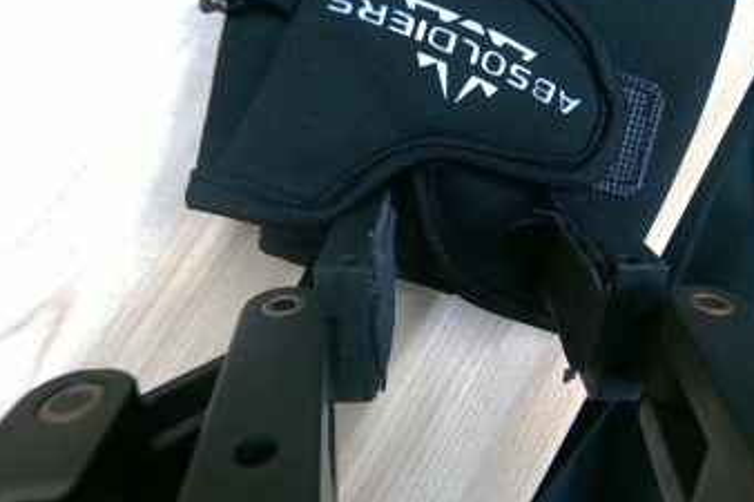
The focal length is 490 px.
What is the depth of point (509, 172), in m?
0.092
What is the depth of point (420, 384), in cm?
12.3
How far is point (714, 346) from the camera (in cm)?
6.2
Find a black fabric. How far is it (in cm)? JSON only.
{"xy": [364, 105], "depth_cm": 8.7}
